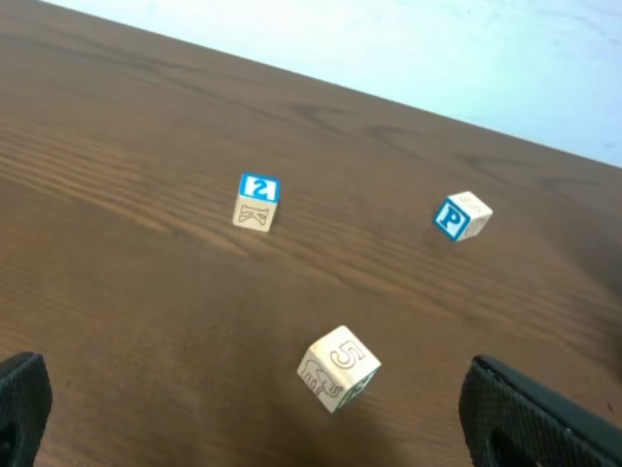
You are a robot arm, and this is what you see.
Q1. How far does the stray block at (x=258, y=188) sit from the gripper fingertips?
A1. ~0.246 meters

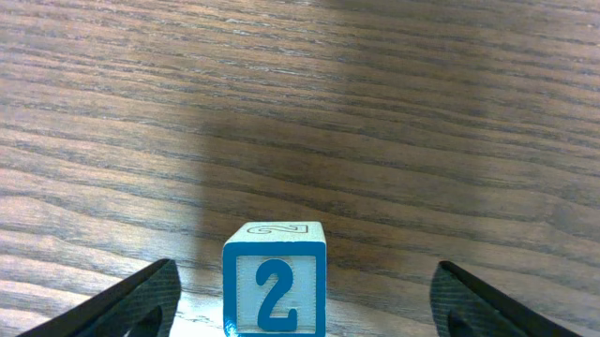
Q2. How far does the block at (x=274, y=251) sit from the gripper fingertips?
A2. ~0.016 meters

